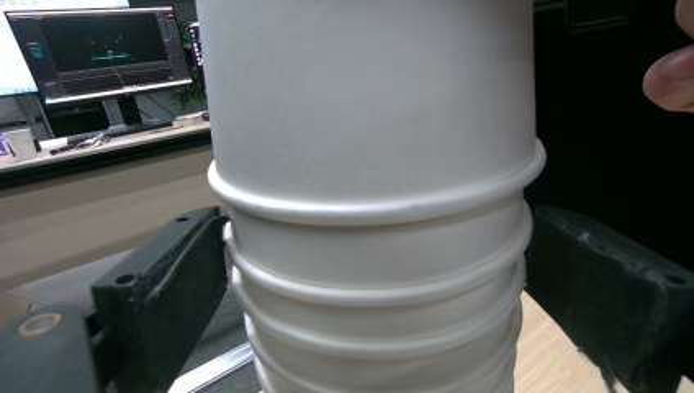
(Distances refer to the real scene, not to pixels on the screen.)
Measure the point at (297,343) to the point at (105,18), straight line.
183.3 cm
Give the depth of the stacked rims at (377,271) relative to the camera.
6.0 cm
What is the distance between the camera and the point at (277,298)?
6.8 cm
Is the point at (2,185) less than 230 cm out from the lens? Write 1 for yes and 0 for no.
1
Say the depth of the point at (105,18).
142.9 cm
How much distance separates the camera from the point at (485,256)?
6.5 cm
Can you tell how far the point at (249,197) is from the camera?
6.4 cm
